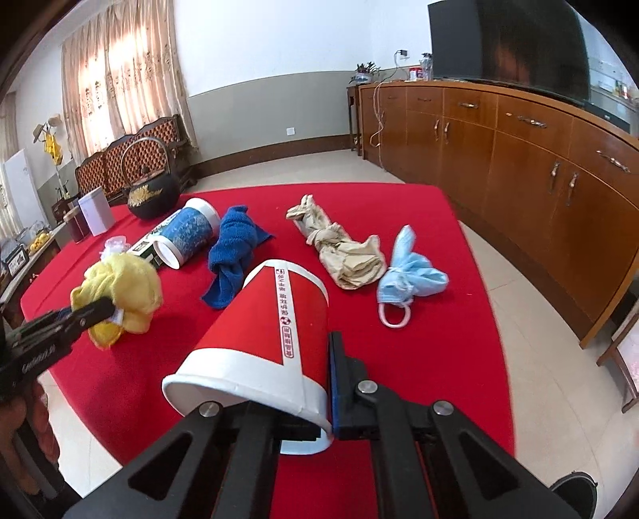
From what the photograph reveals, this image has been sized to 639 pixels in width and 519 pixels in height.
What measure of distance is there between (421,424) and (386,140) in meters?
1.98

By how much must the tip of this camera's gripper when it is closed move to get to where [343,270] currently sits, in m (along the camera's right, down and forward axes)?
(0.018, -0.041, 0.090)

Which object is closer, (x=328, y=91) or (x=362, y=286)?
(x=362, y=286)

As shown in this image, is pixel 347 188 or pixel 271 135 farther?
pixel 271 135

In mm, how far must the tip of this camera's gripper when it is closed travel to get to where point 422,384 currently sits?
81

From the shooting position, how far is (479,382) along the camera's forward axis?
139 millimetres

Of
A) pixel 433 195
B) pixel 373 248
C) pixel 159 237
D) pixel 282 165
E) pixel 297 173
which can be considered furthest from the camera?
pixel 282 165

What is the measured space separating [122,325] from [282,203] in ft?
1.02

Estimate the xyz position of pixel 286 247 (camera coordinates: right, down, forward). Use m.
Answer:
(-0.042, -0.034, 0.294)

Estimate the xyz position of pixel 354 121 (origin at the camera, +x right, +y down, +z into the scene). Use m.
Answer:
(0.346, -1.634, 2.218)

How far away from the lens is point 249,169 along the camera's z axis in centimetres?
229.9

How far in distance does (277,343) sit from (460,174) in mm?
1332

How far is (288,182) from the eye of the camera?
180.3cm

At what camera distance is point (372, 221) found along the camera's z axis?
1.056ft

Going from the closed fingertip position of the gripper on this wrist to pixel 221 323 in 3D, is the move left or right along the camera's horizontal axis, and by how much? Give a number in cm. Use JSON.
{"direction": "left", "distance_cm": 4.1}

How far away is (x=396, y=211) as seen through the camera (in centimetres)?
34.1

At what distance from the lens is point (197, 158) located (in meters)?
2.21

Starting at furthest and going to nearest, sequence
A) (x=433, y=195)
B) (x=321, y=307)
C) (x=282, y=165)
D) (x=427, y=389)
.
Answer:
(x=282, y=165), (x=433, y=195), (x=427, y=389), (x=321, y=307)

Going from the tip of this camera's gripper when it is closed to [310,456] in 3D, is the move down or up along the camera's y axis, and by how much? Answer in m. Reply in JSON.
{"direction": "down", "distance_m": 0.074}

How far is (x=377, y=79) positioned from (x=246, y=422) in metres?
2.79

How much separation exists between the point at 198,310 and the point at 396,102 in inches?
69.73

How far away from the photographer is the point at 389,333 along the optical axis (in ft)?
0.60

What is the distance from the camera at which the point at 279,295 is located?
0.11 m

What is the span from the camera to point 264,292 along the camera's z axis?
108 millimetres

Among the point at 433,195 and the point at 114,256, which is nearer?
the point at 114,256

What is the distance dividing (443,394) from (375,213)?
26.3 cm

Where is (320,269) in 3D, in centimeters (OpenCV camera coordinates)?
(-0.1, -0.7, 25.4)
